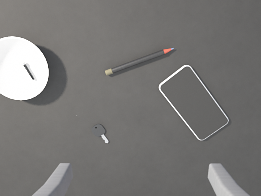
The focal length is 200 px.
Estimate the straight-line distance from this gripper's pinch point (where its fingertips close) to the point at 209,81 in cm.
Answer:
34.8

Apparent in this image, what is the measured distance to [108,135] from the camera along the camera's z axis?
1.478 feet

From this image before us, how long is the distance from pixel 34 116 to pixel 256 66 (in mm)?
477

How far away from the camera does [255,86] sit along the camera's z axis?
424 millimetres

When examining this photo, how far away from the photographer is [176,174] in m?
0.477

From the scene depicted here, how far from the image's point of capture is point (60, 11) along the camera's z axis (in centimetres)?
38.4

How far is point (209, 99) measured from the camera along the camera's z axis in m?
0.422

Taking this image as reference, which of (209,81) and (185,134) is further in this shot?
(185,134)

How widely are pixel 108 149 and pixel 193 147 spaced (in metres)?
0.193

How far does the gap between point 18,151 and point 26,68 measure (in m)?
0.196

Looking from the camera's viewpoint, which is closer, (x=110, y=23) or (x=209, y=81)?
(x=110, y=23)

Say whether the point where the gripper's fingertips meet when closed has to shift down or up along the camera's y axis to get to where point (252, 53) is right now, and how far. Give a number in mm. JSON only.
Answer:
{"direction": "up", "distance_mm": 132}

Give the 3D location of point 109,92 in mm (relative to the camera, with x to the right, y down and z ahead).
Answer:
(-44, -11, 425)

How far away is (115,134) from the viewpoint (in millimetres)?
450

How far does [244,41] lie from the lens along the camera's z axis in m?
0.400

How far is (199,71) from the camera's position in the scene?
41.5 cm

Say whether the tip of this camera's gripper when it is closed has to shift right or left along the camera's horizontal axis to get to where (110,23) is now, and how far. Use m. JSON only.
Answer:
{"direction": "left", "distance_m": 0.043}

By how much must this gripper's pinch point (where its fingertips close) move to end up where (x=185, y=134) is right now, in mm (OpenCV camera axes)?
(117, 39, 332)

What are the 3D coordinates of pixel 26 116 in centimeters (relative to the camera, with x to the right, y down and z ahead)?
(-22.3, 3.9, 43.8)

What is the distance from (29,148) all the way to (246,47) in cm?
50.9

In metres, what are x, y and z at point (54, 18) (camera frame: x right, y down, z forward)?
(-0.146, -0.153, 0.387)

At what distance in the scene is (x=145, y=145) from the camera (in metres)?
0.458

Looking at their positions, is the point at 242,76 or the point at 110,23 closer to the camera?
the point at 110,23

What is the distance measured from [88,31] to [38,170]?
0.337 meters

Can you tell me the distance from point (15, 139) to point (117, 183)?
25.3cm
